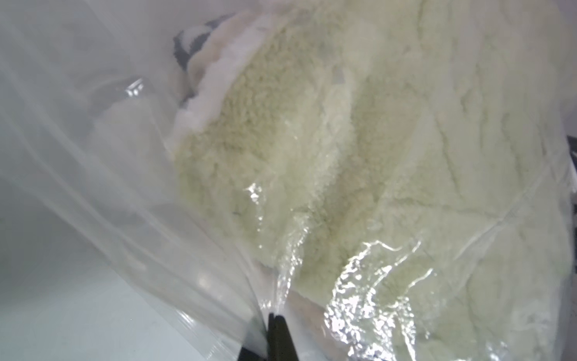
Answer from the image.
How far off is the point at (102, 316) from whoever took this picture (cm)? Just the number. 13.2
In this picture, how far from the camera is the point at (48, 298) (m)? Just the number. 0.121
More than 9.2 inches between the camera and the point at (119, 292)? Nope.
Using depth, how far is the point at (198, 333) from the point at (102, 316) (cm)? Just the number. 5.4
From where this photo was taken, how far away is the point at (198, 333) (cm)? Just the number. 15.8
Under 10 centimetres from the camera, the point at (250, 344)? Yep.
